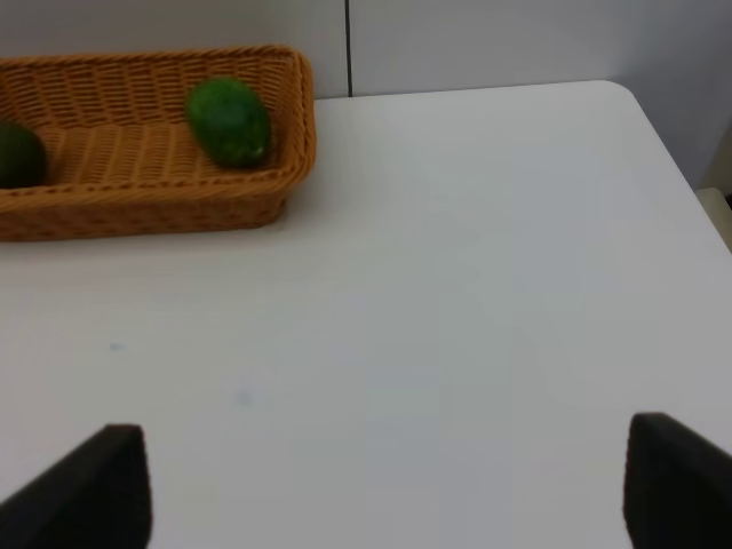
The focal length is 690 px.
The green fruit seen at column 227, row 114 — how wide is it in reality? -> 6.1 cm
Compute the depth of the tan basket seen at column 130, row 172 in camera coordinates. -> 58.8 cm
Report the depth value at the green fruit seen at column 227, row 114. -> 55.9 cm
